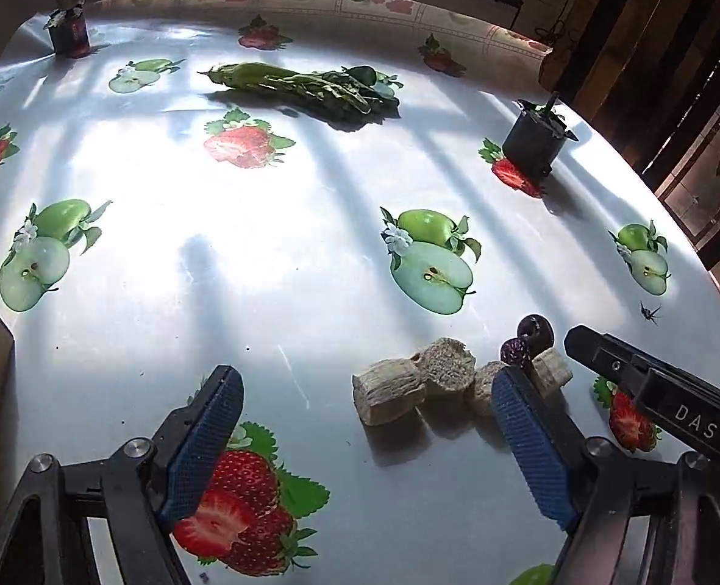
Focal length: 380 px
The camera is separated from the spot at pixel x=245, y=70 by 11.7 inches.
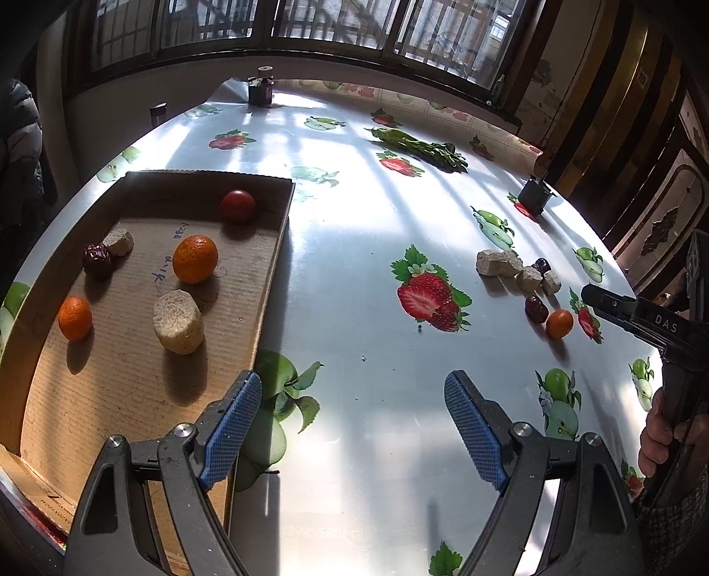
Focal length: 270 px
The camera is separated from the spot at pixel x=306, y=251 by 8.9 inches.
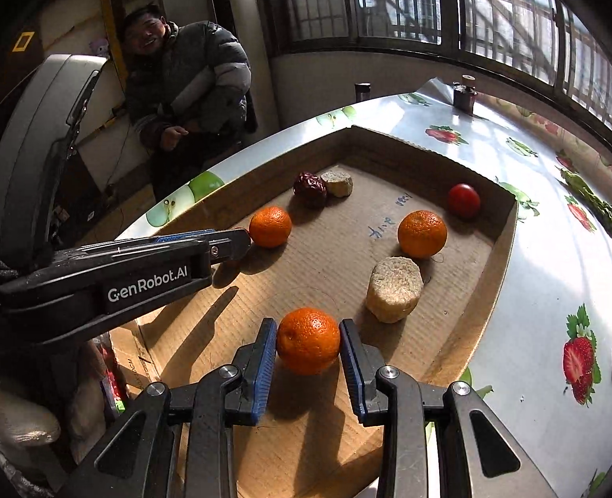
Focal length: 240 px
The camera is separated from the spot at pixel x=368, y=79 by 45.7 inches.
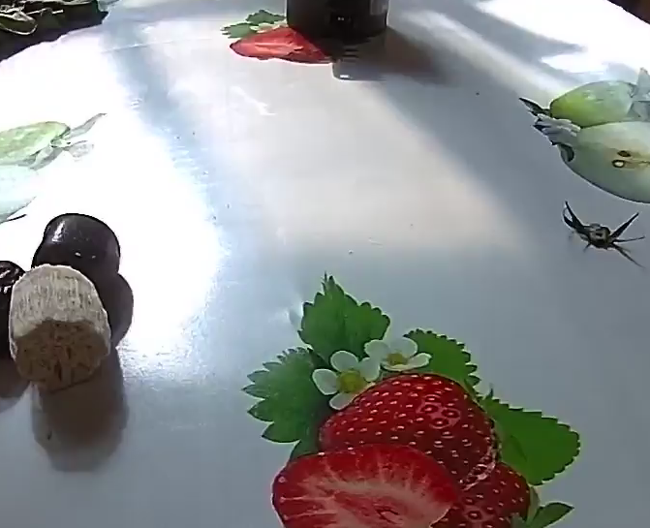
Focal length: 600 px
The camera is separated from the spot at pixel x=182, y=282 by 6.5 inches.
